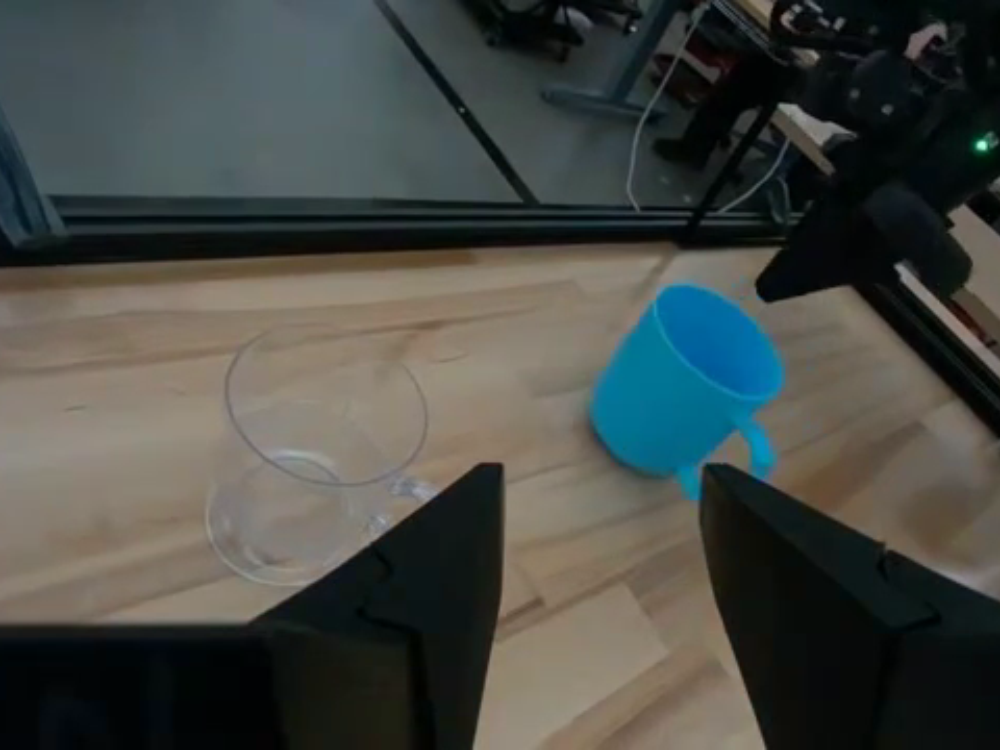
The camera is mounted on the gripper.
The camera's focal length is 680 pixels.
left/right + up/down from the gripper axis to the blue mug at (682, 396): right 2.5 inches, then down 3.0 inches
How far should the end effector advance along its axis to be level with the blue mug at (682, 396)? 9.6 inches
